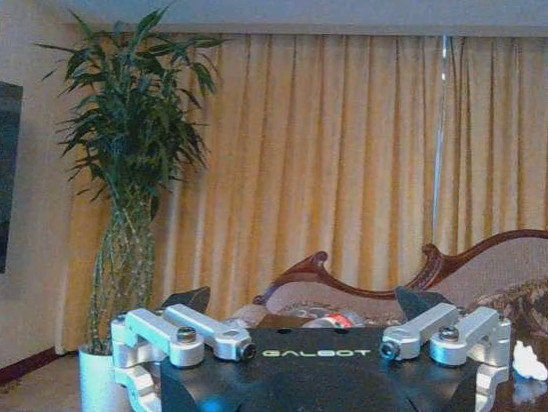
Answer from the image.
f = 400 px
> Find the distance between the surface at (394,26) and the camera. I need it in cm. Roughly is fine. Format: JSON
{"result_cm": 244}
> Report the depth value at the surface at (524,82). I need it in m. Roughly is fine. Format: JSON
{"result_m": 2.49}
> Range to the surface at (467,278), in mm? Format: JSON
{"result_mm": 1917}
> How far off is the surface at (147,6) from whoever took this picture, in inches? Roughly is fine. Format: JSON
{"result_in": 93}
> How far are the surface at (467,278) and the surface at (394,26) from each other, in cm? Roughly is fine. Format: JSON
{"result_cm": 159}
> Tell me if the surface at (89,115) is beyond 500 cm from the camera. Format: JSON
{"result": false}
